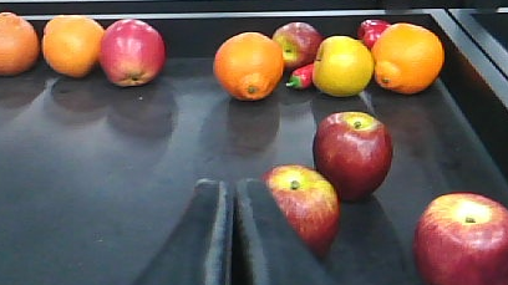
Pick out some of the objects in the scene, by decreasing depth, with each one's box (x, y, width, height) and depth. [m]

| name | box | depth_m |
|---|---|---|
| orange fruit | [42, 15, 63, 63] | 0.912 |
| red apple | [357, 19, 34, 30] | 0.909 |
| red apple | [271, 21, 53, 49] | 0.896 |
| red apple | [98, 19, 68, 68] | 0.872 |
| red chili pepper | [286, 62, 28, 28] | 0.859 |
| orange fruit | [214, 31, 70, 70] | 0.809 |
| orange fruit | [371, 22, 73, 73] | 0.806 |
| yellow lemon | [313, 35, 61, 62] | 0.804 |
| red apple | [313, 111, 79, 89] | 0.577 |
| red apple | [263, 164, 77, 94] | 0.491 |

